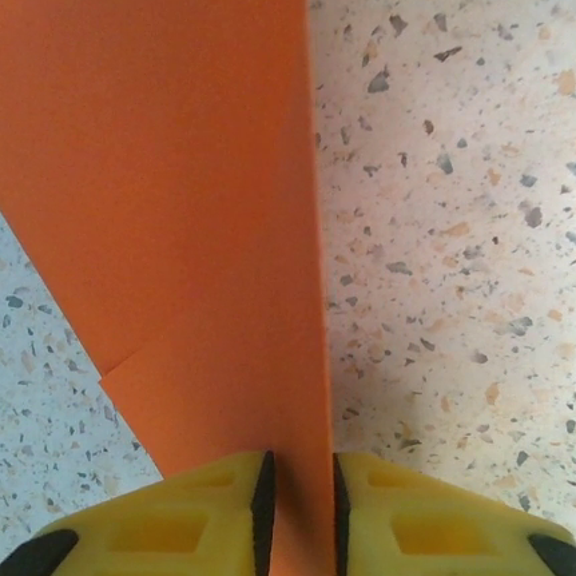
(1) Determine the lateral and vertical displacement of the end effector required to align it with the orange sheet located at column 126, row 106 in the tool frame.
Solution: Left: 3.6 centimeters and up: 5.7 centimeters
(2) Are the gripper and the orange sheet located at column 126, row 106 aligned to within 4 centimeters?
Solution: Nope
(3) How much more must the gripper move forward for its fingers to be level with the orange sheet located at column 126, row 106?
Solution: Approximately 4.3 centimeters
